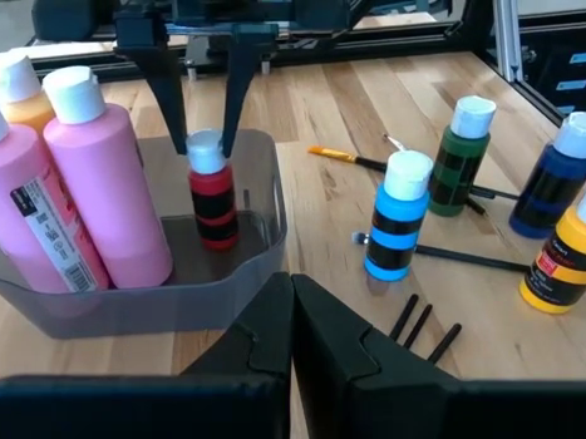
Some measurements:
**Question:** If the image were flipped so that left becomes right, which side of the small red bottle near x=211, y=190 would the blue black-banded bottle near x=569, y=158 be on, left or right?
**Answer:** left

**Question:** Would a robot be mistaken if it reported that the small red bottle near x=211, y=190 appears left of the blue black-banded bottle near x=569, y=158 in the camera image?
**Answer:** no

